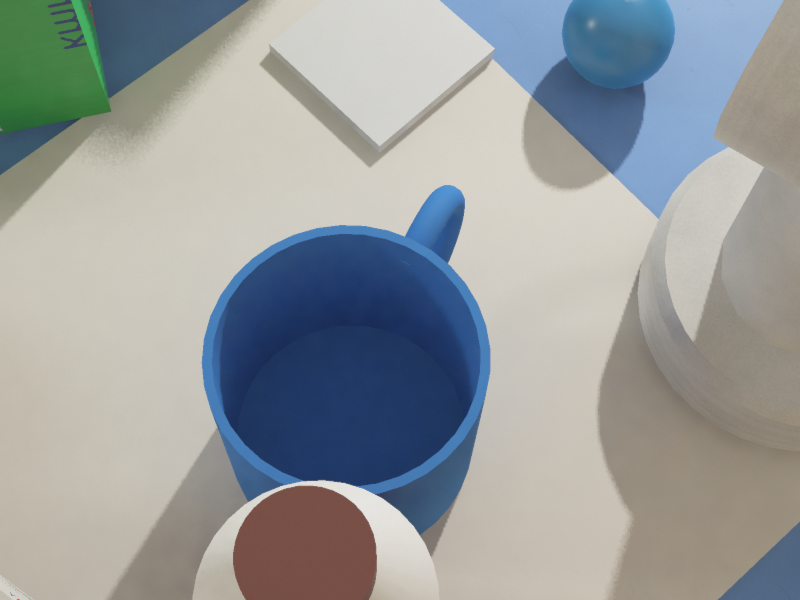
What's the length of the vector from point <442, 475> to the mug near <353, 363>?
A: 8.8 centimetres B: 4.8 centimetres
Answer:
A
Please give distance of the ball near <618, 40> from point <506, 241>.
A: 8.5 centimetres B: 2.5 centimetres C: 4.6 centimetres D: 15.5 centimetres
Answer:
A
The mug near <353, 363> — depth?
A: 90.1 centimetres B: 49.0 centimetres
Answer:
B
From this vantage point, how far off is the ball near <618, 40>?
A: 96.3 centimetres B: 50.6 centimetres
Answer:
B
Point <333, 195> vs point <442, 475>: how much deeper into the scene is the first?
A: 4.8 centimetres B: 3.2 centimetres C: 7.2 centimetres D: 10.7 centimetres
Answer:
D
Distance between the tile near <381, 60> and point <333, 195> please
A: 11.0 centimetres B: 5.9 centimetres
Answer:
B
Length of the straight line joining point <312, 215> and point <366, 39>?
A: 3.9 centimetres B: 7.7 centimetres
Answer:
B
